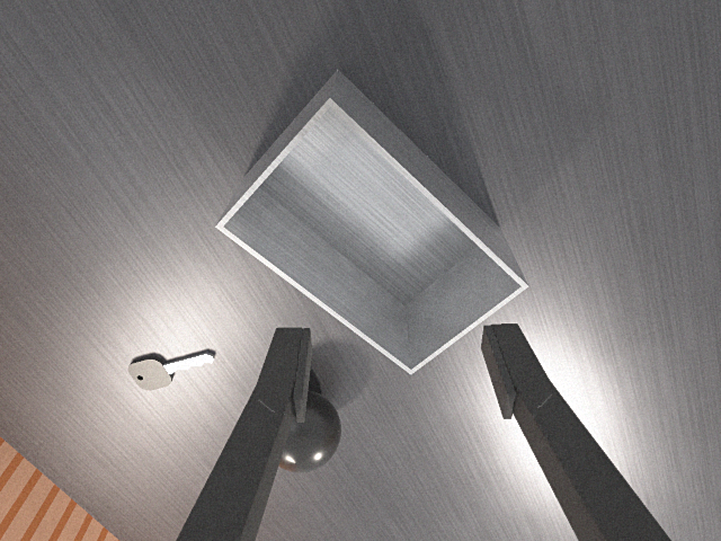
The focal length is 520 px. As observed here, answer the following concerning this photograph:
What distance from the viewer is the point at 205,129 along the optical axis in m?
0.25

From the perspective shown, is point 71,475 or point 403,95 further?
point 71,475

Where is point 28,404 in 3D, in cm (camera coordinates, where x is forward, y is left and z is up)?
(34.7, 22.2, -8.9)

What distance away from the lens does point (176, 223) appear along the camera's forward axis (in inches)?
10.87

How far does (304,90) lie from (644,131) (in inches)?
6.40

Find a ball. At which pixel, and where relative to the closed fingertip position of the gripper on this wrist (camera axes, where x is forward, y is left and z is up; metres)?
(312, 436), offset (0.142, 0.038, -0.075)

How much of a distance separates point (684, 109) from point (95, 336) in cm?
34.2

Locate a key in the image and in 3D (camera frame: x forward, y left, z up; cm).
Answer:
(161, 371), at (32.6, 12.5, -6.3)

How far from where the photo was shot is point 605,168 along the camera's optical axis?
0.843 ft

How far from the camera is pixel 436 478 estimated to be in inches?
14.96

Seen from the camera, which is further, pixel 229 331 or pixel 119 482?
pixel 119 482

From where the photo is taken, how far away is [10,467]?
1.864 feet

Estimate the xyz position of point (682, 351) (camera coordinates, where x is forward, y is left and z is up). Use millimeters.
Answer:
(315, -196, -49)

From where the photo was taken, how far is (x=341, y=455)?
1.210 ft

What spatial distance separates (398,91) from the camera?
23.9 centimetres

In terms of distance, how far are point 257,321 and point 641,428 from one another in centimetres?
26.6

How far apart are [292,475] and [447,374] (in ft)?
0.47

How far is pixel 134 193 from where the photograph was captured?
0.27 metres

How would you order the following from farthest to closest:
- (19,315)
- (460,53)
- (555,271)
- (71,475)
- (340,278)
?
(71,475)
(19,315)
(555,271)
(340,278)
(460,53)

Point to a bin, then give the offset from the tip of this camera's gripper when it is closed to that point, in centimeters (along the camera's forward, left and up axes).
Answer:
[372, 229], offset (11.7, 0.5, 4.2)
